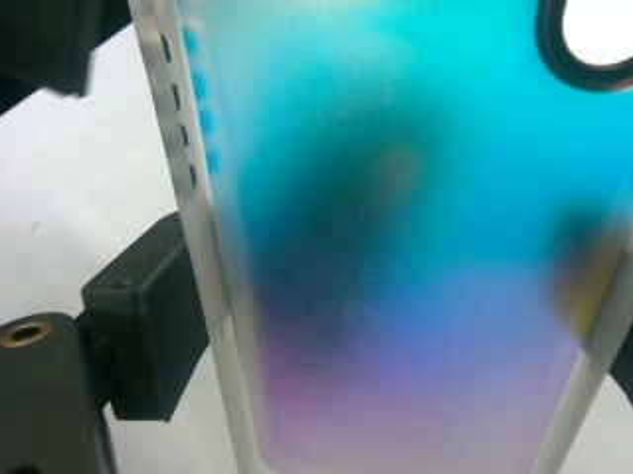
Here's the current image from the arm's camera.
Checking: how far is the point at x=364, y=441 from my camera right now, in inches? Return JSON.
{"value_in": 3.8}
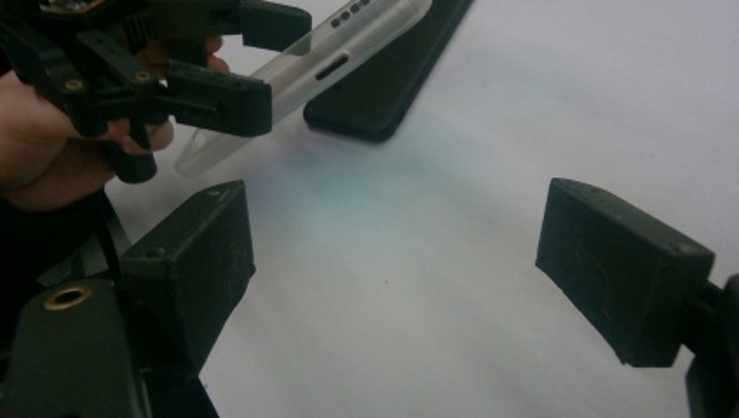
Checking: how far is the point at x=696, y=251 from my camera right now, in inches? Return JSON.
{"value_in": 2.5}
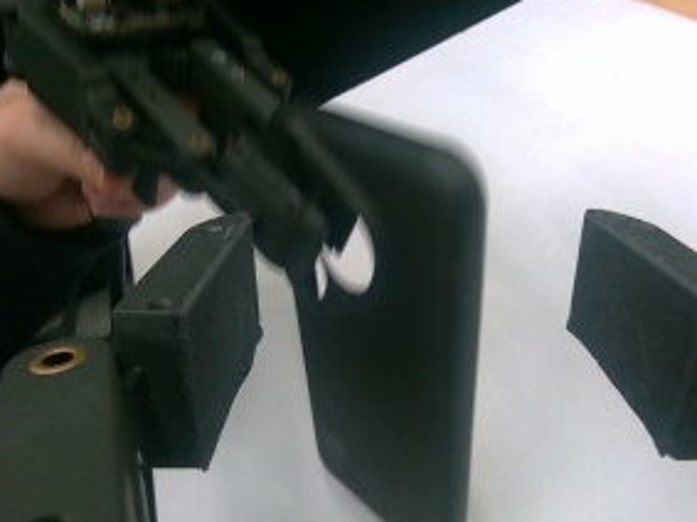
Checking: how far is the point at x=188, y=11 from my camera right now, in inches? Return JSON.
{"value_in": 7.8}
